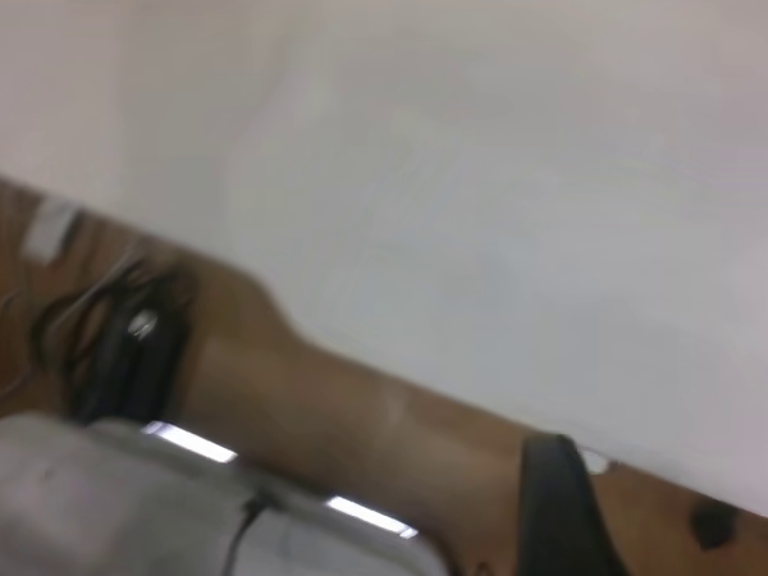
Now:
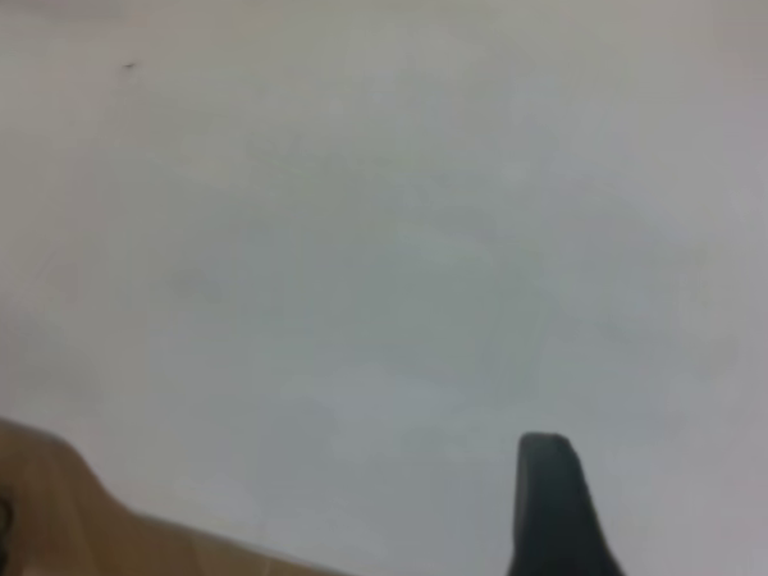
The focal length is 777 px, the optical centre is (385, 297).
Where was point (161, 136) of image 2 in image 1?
out of view
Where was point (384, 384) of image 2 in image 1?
[563, 238]
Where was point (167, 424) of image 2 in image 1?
[340, 271]
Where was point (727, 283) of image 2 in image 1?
out of view
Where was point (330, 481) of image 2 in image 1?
[502, 337]
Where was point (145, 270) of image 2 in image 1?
[313, 108]
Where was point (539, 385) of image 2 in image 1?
[740, 245]
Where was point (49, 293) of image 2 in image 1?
[221, 132]
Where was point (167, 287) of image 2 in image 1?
[336, 126]
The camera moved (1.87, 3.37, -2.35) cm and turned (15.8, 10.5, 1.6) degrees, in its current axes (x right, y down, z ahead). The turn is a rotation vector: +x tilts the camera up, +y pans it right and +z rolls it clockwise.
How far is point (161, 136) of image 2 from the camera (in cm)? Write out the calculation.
Same point in image 1: out of view, so can't triangulate
Estimated depth: about 50.6 cm
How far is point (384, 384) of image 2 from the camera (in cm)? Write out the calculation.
Same point in image 1: (563, 238)
Lens distortion: small
Without the rotation = (563, 238) rotated by (-15.8, -10.5, -1.6) degrees = (420, 451)
Shift in y = 451 - 384 = 67 px
Pixels from centre = 451 - 297 = 154 px
Depth = (focal length * move down - pixels from centre * move ahead) / shift = (777 * 3.37 - 154 * (-2.35)) / 67 = (2618.49 - (-361.9)) / 67 = 2980.39 / 67 = 44.5 cm
